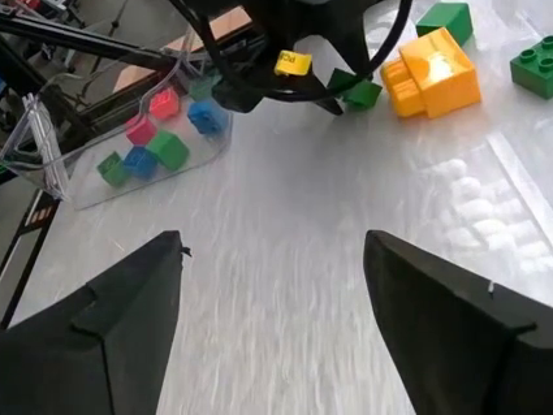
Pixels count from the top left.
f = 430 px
Q: Figure out the three-component gripper-frame offset to the yellow block located at column 431, row 82. Answer in millimetres. Digits only. Count left and down and forward as positive.
A: -137, -14, 219
Q: Figure out the three-component gripper-frame offset to the small green four-stud brick located at column 549, row 65. Answer in millimetres. Digits only. Positive means left and down and forward.
A: -200, -29, 189
Q: which way to nudge the arm for the red block located at column 142, row 130, left or right
A: left
Q: lateral delta fingertips to the cube located at column 168, row 148
Answer in millimetres. Digits only. Use signs: + is left.
A: 75
Q: Along the gripper's pointing direction, would the cube located at column 168, row 148 lie beyond a 600 mm advance?
A: nope
